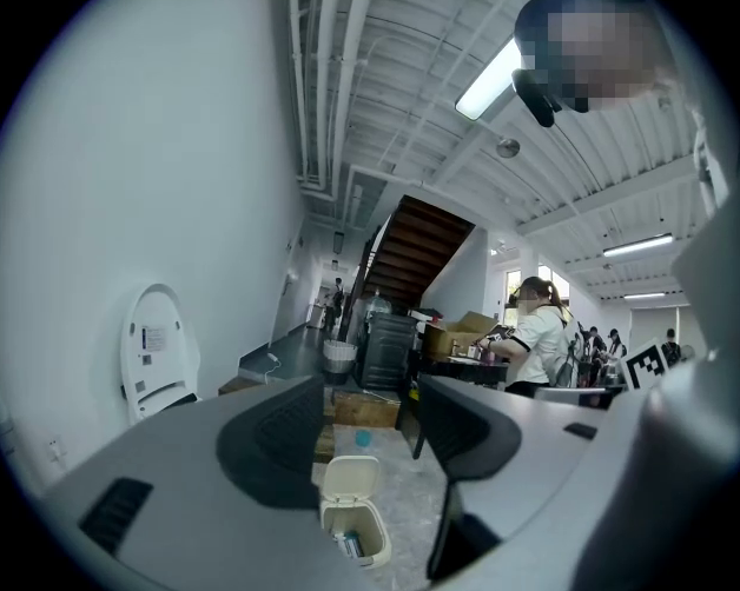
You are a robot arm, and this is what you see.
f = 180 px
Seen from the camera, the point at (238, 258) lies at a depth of 1.2 meters.
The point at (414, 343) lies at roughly 1.9 meters from the camera.
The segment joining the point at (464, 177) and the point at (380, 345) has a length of 2.2 meters.
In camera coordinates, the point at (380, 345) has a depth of 1.8 meters.
